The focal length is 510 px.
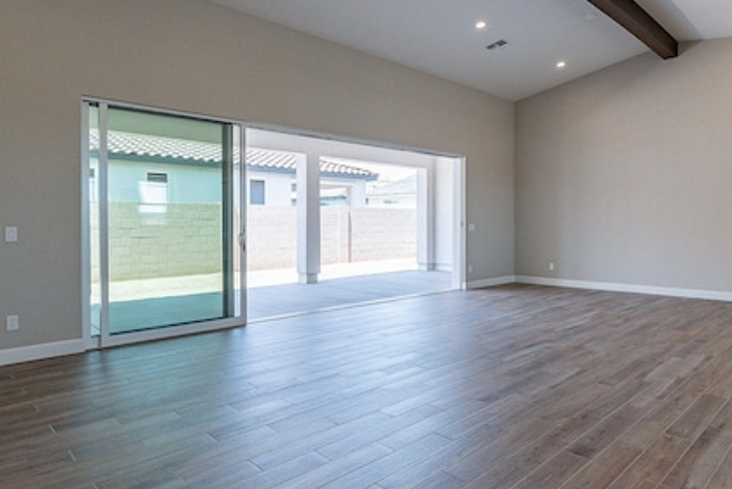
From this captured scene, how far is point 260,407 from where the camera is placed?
10.5 ft

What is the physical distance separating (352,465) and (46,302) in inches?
130

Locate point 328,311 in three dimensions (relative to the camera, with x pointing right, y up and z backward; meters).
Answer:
(-0.48, -0.85, -6.60)

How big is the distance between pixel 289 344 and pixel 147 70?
2871mm

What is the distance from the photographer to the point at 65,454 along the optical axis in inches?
102

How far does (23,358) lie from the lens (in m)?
4.27

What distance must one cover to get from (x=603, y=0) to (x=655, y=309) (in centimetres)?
380

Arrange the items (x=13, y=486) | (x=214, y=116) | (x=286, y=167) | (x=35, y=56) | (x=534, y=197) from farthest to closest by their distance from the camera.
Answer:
1. (x=286, y=167)
2. (x=534, y=197)
3. (x=214, y=116)
4. (x=35, y=56)
5. (x=13, y=486)

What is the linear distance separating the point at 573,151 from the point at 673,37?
216cm

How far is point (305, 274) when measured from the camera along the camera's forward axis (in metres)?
9.69

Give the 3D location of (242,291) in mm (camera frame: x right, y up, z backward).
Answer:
(-1356, -513, -5688)

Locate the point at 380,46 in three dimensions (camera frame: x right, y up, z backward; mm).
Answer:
(200, 2564, -6448)

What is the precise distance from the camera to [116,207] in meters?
4.79

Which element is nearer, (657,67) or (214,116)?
(214,116)

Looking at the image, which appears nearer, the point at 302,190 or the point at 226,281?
the point at 226,281

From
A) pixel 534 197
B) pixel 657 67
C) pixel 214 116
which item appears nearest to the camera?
pixel 214 116

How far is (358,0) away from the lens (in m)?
5.28

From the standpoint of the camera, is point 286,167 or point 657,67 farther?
point 286,167

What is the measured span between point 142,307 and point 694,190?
7.37 meters

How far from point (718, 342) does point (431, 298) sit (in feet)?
12.0

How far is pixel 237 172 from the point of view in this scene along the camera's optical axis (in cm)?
561

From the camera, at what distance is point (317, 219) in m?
9.83

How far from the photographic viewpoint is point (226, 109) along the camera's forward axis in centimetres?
529
